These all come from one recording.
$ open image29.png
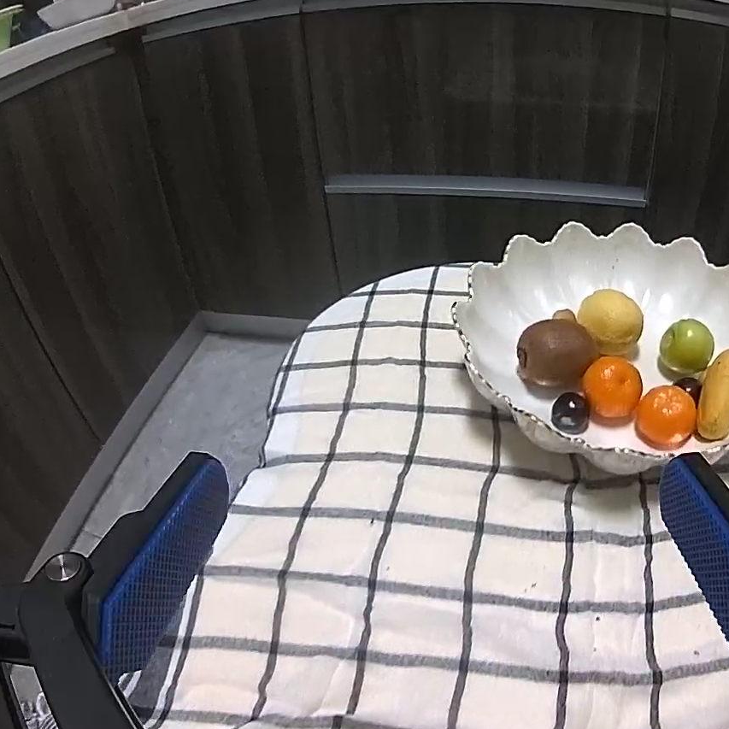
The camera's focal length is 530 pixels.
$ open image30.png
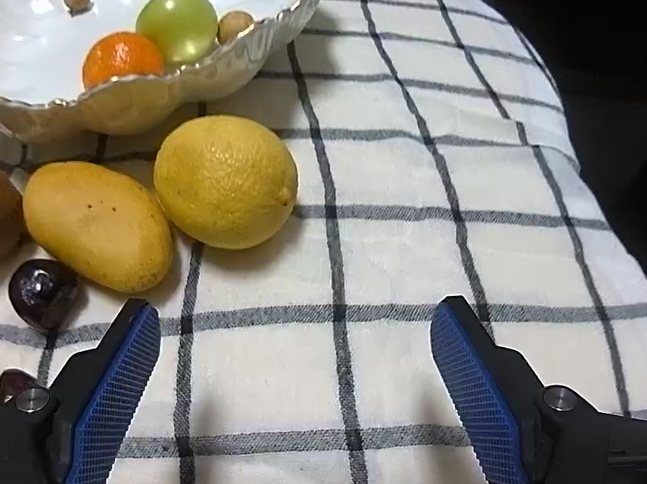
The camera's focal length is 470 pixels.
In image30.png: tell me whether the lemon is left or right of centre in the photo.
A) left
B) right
A
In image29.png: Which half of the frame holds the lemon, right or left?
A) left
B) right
B
